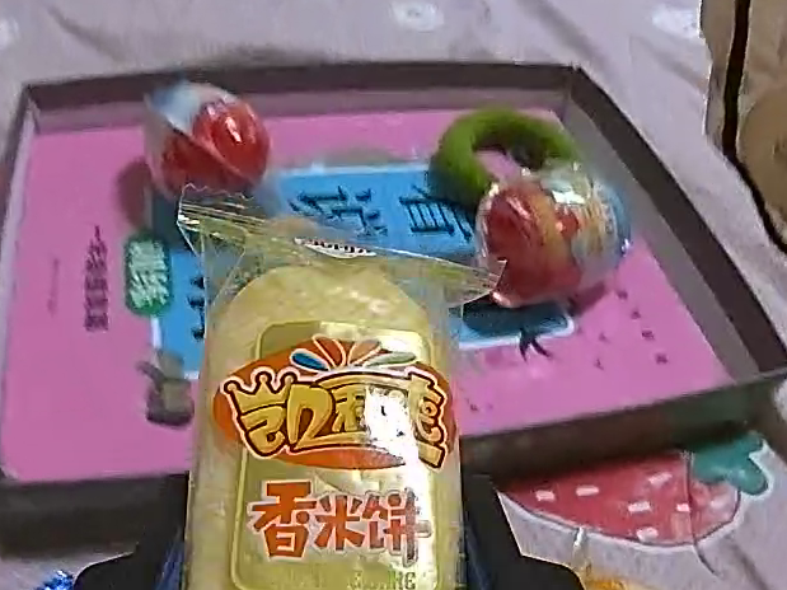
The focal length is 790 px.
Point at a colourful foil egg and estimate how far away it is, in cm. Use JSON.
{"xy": [202, 136], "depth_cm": 31.4}
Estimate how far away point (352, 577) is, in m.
0.097
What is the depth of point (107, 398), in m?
0.276
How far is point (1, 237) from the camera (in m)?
0.300
